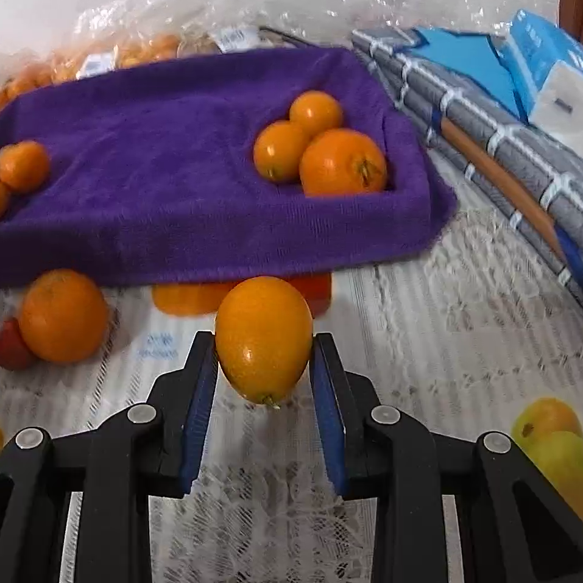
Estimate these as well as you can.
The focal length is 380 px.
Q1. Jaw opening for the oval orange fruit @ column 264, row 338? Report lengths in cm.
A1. 2.9 cm.

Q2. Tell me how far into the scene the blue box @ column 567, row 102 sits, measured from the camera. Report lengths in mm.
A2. 175 mm.

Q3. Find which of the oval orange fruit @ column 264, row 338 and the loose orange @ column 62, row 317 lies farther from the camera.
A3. The loose orange.

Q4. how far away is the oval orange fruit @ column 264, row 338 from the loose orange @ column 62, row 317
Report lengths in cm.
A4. 8.7 cm.

